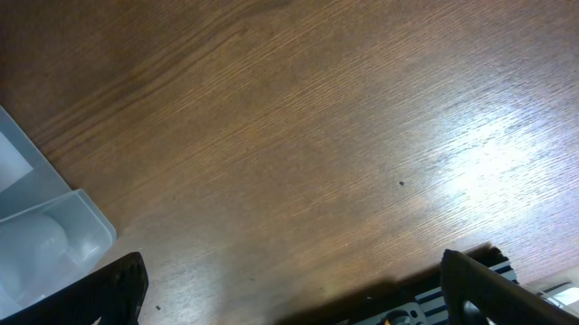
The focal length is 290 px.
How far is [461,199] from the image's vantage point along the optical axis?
11.77 inches

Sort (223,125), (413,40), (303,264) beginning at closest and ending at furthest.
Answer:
(413,40), (223,125), (303,264)

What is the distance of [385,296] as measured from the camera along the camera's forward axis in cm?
34.0

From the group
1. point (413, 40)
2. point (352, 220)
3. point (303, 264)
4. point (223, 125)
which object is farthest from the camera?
point (303, 264)

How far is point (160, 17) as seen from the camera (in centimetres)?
26.3

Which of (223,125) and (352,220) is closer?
(223,125)

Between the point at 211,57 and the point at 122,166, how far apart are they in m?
0.152

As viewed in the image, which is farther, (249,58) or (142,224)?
(142,224)

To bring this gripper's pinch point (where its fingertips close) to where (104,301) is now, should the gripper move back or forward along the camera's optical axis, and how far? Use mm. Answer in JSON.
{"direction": "back", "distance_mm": 19}

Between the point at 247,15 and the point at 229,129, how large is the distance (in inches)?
4.14

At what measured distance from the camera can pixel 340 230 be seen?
31.9 cm

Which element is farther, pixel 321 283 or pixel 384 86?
pixel 321 283

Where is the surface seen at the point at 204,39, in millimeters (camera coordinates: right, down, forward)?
(-75, -111, 266)

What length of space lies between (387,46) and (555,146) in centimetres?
18.9

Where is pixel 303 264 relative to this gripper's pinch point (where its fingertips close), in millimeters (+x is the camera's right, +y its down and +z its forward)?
(19, 83, 241)

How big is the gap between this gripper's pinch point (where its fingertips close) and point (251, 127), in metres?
0.209

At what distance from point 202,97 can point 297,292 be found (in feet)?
0.810

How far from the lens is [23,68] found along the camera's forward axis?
28.6cm

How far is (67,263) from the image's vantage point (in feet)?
1.131

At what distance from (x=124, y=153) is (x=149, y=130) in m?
0.040

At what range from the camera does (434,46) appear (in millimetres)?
255

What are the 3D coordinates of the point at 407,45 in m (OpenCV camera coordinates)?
(0.106, -0.102, 0.257)

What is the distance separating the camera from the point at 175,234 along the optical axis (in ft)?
1.098

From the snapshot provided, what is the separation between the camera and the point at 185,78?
278 millimetres

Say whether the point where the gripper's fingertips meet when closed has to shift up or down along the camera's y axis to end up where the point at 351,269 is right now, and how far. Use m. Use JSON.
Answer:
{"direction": "down", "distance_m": 0.089}

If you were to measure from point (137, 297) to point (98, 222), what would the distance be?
0.293 m

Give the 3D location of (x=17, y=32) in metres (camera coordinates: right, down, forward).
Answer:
(-0.254, -0.122, 0.276)
